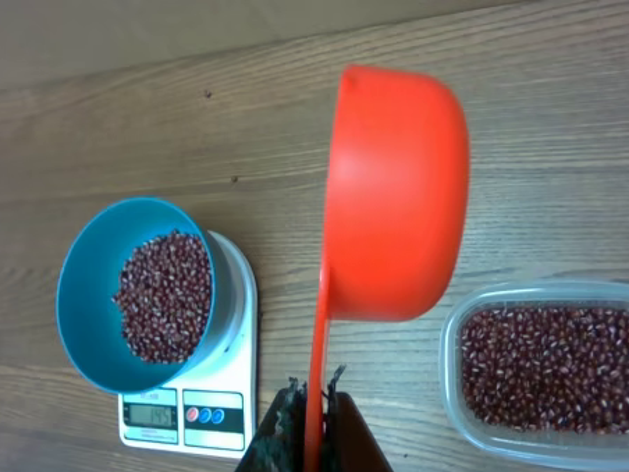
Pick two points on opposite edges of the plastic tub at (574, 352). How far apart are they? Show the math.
Physical size ≈ 12.1 cm
Edge pixels: (574, 281), (574, 468)
Size in the image = 468 - 281 = 187 px
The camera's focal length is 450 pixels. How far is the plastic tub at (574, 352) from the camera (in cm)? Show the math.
Depth = focal length × physical size / size in the image = 450 × 12.1 / 187 = 29.1 cm
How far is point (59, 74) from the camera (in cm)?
58.1
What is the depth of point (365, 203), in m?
0.081
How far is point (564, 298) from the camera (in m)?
0.318
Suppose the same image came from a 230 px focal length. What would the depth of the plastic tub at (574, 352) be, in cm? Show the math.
Depth = focal length × physical size / size in the image = 230 × 12.1 / 187 = 14.9 cm
